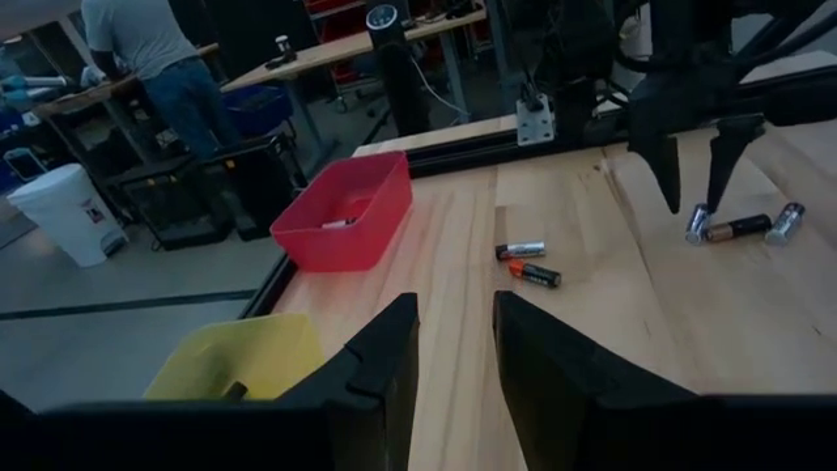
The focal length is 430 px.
To put a marker next to the copper-topped black battery at pixel [753, 224] on the side farthest from the black-and-copper battery at pixel [525, 270], should it go on the left or right of the copper-topped black battery at pixel [753, 224] in the photo?
Right.
Pushing the black-and-copper battery at pixel [525, 270] in a straight line until it touches the silvery-black battery at pixel [789, 220]: which way does the black-and-copper battery at pixel [525, 270] travel in the camera's view, right or left?
Right.
